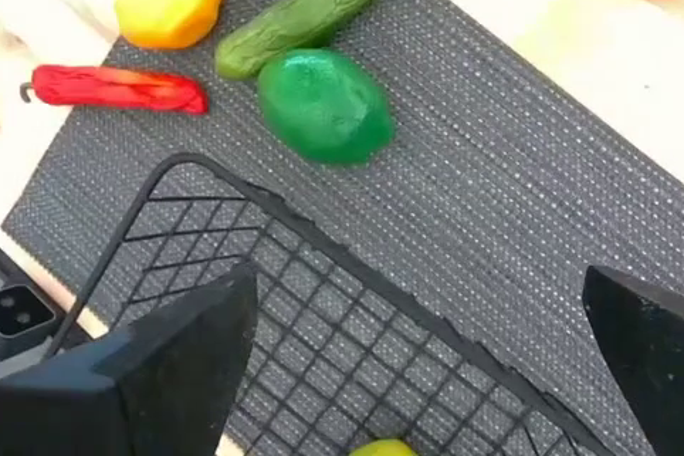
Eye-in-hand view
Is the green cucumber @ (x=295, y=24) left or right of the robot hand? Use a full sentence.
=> Measured against the claw, the green cucumber @ (x=295, y=24) lies left.
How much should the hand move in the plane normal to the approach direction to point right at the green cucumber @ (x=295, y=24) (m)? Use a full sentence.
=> To center the green cucumber @ (x=295, y=24) on the tool axis, the gripper moves 0.068 metres left and 0.059 metres up.
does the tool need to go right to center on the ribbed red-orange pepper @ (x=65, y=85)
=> No.
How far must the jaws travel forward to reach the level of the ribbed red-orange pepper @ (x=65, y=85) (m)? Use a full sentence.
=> Only counting the approach direction, the ribbed red-orange pepper @ (x=65, y=85) is forward of the fingertip plane by 0.237 metres.
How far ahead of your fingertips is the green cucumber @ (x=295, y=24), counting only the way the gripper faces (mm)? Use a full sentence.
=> To be level with the green cucumber @ (x=295, y=24), the gripper must still advance 215 millimetres.
